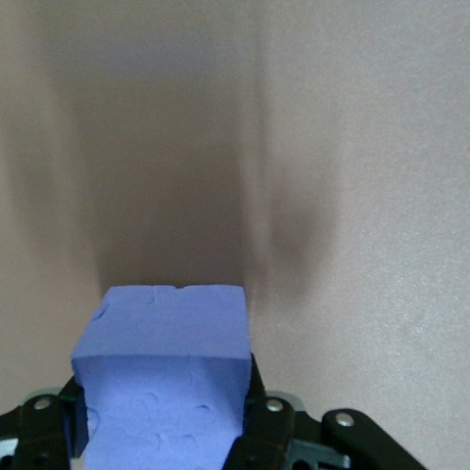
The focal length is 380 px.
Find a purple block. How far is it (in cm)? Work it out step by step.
Location: (161, 359)
Opposite edges: (76, 377), (249, 377)
Apparent span = 249 - 76 = 173 px
Real span ≈ 5.6 cm
Depth = focal length · real span / apparent span = 380 · 5.6 / 173 = 12.3 cm
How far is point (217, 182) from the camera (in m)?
0.157
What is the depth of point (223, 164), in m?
0.154
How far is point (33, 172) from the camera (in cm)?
18.0
